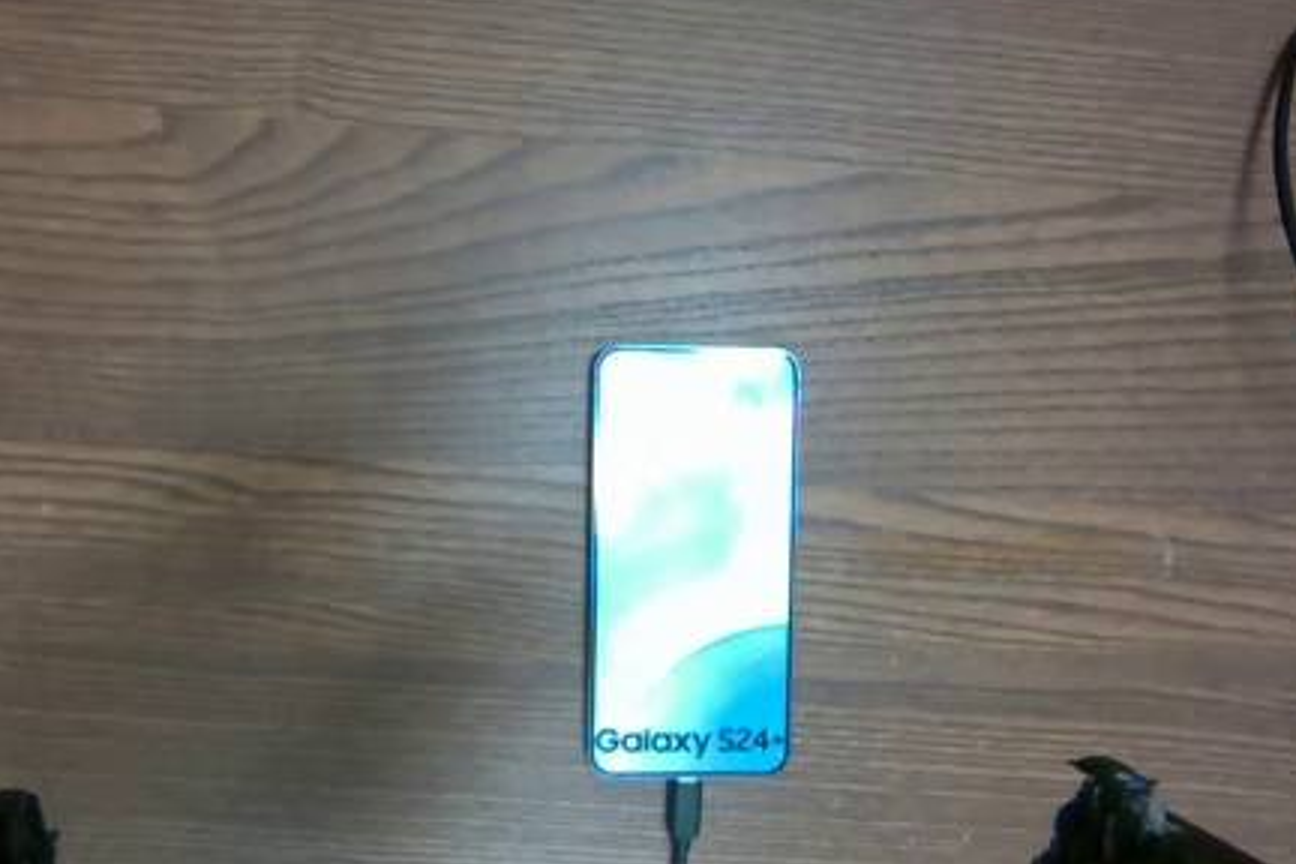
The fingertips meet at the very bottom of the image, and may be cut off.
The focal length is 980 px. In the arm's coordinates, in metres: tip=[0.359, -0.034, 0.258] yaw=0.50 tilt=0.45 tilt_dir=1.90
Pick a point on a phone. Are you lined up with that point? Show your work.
Phone: pixel (697, 406)
Spot straight below the gripper: (461, 578)
Error right in the image ≈ 0.085 m
Error up in the image ≈ 0.064 m
Image right, in the arm's axes = (cos(yaw), sin(yaw)) = (cos(0.50), sin(0.50)) = (0.878, 0.479)
Image up, in the arm's axes = (-sin(yaw), cos(yaw)) = (-0.479, 0.878)
Move = error right * image right + error up * image up = 0.085 * (0.878, 0.479) + 0.064 * (-0.479, 0.878) = (0.044, 0.097) m
New position = tip + move = (0.359, -0.034) + (0.044, 0.097) = (0.403, 0.063) m
Distance to move = sqrt(0.044^2 + 0.097^2) = 0.107 m
Lined up (within 0.02 m)? 0.107 >= 0.02, so no
